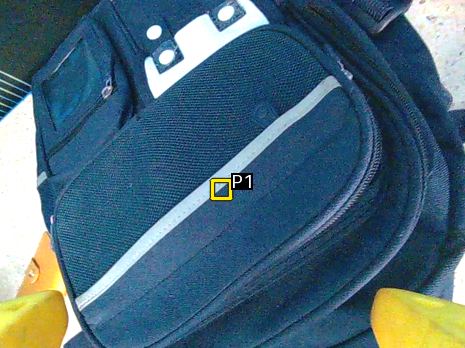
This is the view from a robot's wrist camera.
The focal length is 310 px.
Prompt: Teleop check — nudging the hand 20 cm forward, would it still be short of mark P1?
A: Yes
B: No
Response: B

